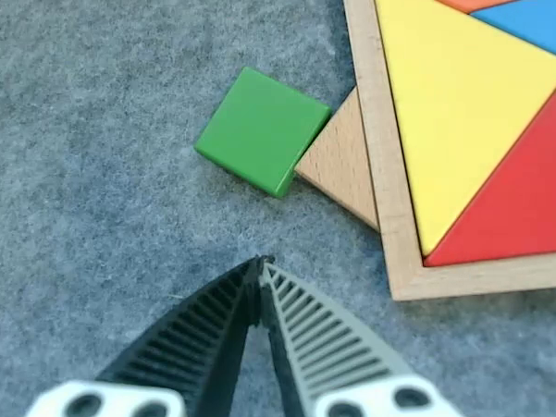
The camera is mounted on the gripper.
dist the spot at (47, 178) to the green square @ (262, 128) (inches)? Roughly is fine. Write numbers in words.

four inches

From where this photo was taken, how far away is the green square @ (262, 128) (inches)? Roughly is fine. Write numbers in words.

six inches

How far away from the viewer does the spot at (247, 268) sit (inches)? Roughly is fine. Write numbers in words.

five inches

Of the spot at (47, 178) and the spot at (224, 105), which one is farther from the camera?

the spot at (47, 178)

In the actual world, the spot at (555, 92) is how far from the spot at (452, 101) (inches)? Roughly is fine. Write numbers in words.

one inch

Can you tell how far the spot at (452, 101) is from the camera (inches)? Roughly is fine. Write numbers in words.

five inches

